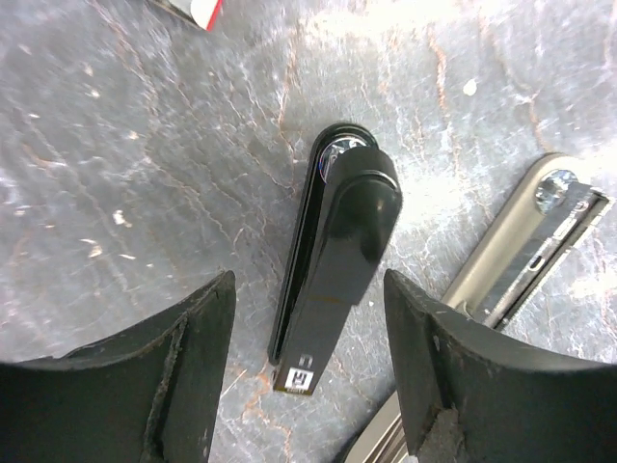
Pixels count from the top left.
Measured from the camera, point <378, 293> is 23.6 cm away.
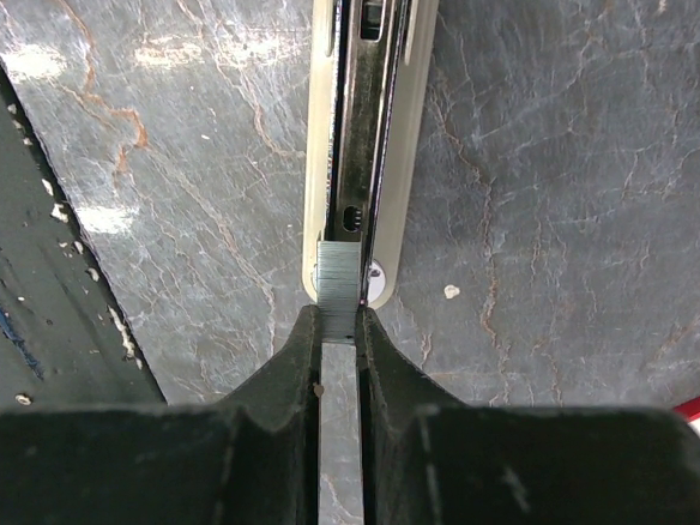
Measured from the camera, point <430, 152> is 15.4 cm away.
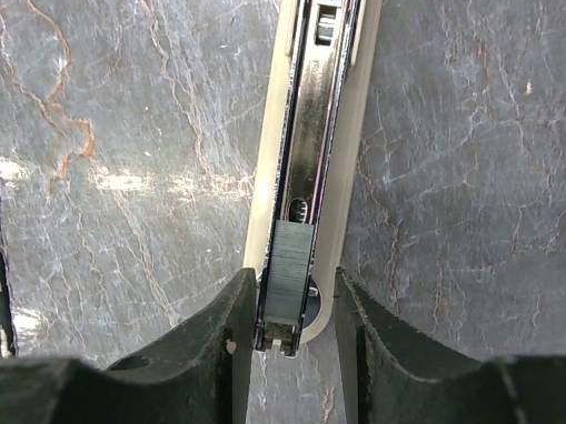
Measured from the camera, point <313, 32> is 11.9 cm away.
